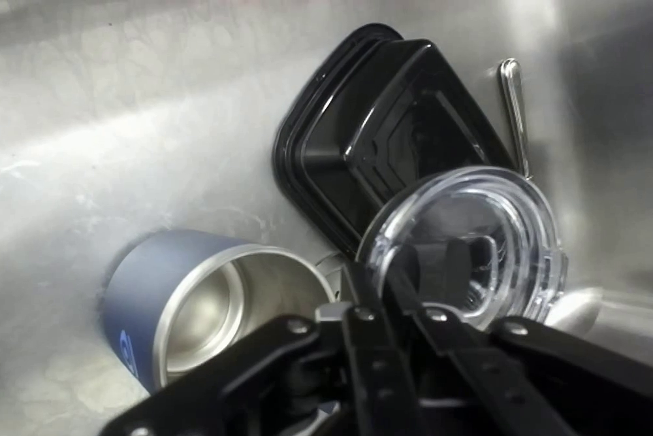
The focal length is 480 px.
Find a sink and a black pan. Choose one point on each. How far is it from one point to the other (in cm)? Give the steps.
Sink: at (16, 163), depth ≈ 23.9 cm
Black pan: at (414, 117), depth ≈ 31.0 cm
Difference in the image plane ≈ 22.0 cm
Depth difference = 31.0 − 23.9 = 7.1 cm
Distance = √(difference in the image plane² + depth difference²) = √(22.0² + 7.1²) = 23.1 cm
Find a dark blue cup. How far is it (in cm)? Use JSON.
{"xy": [140, 281], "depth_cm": 22.9}
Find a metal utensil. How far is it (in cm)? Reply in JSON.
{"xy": [513, 105], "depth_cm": 42.6}
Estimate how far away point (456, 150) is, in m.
0.333
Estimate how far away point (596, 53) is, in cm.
39.0
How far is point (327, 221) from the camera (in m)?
0.337
